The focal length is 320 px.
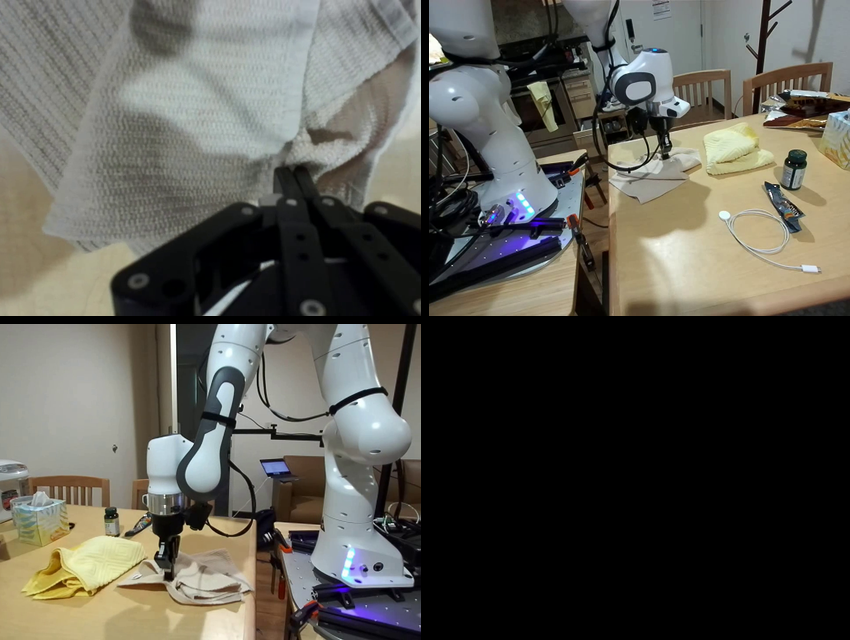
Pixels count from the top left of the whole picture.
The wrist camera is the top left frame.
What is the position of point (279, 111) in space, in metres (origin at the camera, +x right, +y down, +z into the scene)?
(0.035, -0.024, 0.164)

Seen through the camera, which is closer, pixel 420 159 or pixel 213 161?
pixel 213 161

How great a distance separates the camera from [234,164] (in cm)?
17.0

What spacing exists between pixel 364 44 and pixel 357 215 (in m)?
0.09

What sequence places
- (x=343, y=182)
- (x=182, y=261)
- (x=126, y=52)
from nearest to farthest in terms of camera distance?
(x=182, y=261) < (x=126, y=52) < (x=343, y=182)

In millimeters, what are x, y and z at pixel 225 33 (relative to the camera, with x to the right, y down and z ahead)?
(8, -61, 157)

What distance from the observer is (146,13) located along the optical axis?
15.3 centimetres

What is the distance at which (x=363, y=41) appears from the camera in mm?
160

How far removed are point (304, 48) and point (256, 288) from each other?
0.12m

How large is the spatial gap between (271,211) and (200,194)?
2.02 inches

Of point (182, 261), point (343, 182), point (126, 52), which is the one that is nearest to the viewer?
point (182, 261)

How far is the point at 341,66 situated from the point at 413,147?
0.08 m

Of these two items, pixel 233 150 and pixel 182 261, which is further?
pixel 233 150

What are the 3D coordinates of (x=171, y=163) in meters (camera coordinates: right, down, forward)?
(-0.020, 0.003, 0.166)

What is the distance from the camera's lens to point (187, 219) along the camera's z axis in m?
0.17

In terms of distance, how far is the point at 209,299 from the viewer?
102mm

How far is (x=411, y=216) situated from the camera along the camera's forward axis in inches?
4.39

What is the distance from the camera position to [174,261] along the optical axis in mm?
94

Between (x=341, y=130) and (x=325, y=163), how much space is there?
0.82 inches

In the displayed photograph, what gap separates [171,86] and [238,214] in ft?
0.25

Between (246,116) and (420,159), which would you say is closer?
(246,116)

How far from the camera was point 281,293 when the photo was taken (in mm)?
81

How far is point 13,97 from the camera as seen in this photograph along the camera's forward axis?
17.7cm
